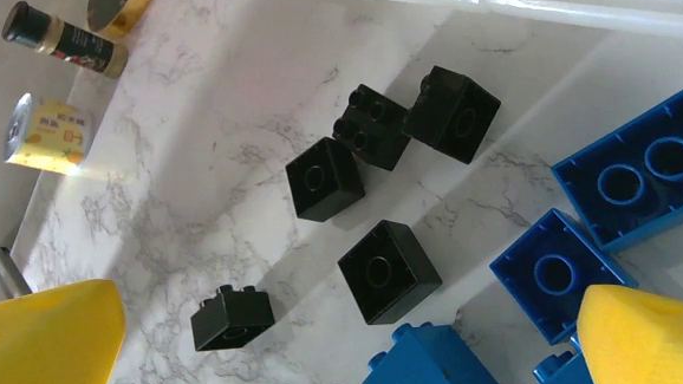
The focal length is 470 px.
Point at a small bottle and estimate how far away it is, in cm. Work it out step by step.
Position in the image: (59, 39)
Edges: (58, 58), (73, 24)
Apparent span = √((73 - 58)² + (58 - 24)²) = 37 px
True span ≈ 3.7 cm
Depth = focal length · true span / apparent span = 470 · 3.7 / 37 = 47.0 cm
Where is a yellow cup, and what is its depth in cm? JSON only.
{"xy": [45, 137], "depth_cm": 46.7}
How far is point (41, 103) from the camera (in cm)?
47.8
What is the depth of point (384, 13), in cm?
26.7
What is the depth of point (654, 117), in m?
0.147
